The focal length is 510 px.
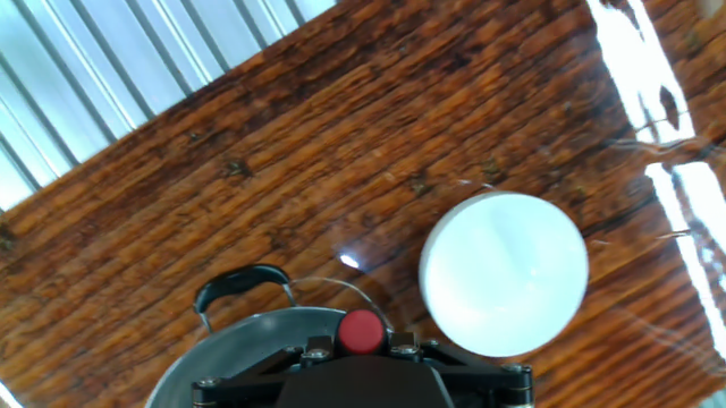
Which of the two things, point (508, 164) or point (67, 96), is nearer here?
point (67, 96)

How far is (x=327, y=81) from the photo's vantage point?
0.468m

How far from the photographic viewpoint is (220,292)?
413 mm

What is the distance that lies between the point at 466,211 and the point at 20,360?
0.431 meters

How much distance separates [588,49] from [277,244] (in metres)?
0.356

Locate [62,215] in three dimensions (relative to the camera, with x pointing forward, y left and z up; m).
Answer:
(0.454, 0.269, -0.004)

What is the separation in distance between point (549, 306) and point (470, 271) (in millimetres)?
81

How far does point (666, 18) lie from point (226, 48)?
427 mm

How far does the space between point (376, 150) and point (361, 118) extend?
0.108 ft

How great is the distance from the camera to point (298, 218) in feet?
1.604

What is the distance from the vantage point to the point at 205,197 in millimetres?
471

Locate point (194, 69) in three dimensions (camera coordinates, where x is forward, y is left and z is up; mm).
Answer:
(449, 151, 124)

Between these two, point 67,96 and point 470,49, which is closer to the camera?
point 67,96

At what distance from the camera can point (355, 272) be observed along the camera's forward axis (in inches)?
20.03

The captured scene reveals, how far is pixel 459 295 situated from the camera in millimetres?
506

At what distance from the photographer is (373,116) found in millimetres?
481

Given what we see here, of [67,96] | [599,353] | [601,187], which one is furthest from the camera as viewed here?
[599,353]

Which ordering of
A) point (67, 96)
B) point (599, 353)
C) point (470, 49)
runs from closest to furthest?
point (67, 96) < point (470, 49) < point (599, 353)

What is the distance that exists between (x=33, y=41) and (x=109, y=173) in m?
0.123

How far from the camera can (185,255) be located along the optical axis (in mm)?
478

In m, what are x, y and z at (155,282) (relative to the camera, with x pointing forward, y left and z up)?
(0.479, 0.197, -0.067)

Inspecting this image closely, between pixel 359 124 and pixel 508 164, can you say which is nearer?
pixel 359 124

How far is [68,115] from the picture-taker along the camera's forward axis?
44.0 cm
